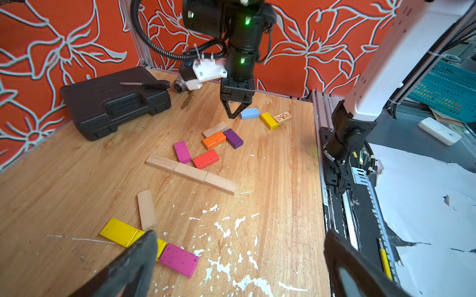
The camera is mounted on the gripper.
<question>In the OpenGL convention, where the camera looks down the negative z axis, which object has a z value nearer to zero, the purple block at column 177, row 259 or the orange block at column 217, row 138?</question>
<answer>The purple block.</answer>
<question>Would shifting the purple block at column 177, row 259 to the right, in the camera's view, reduce its clearance from the light blue block at column 250, row 112?</question>
<answer>Yes.</answer>
<question>Which of the purple block at column 177, row 259 or the black case at column 103, row 103 could be photographed in full against the smaller backdrop?</question>
<answer>The purple block.</answer>
<question>Cutting a taut straight cable from the camera to each object, which object, the orange block at column 217, row 138 or the purple block at column 177, row 259, gets the shorter cable?</question>
<answer>The purple block.</answer>
<question>Suppose a calibration error shifted a marker from the light blue block at column 250, row 112 to the purple block at column 177, row 259. In which direction is the shift, left or right?</question>
<answer>Left.</answer>
